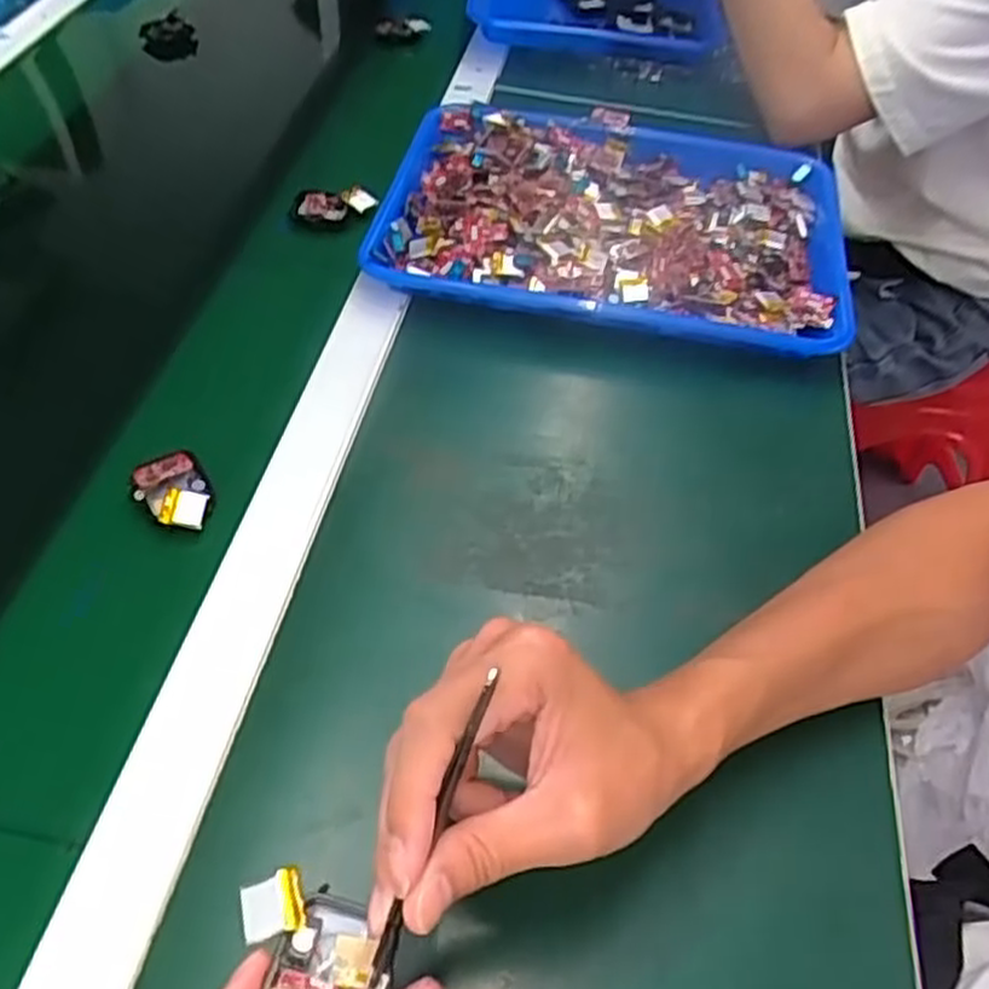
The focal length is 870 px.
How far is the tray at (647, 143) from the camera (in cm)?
65.6
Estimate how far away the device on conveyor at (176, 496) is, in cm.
48.0
